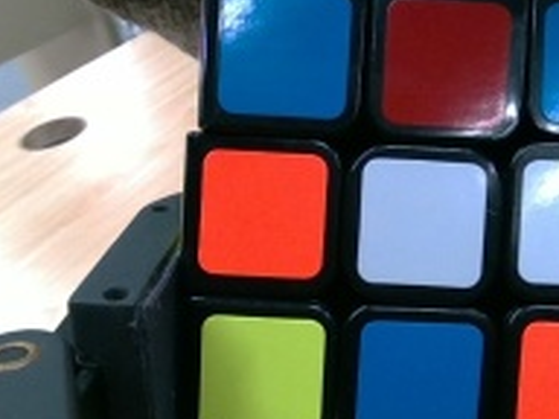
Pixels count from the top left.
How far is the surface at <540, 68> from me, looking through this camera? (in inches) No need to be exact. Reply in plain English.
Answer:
Along the camera's viewing axis, the surface at <540, 68> is 3 in out.
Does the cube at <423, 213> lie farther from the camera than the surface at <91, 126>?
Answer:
no
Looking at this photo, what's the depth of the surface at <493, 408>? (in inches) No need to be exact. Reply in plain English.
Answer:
Along the camera's viewing axis, the surface at <493, 408> is 3 in out.
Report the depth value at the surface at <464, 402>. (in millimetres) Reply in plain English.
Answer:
The surface at <464, 402> has a depth from the camera of 82 mm.
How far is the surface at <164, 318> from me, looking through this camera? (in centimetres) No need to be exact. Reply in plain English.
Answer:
In camera coordinates, the surface at <164, 318> has a depth of 8 cm.
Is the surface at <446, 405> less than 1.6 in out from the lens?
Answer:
no
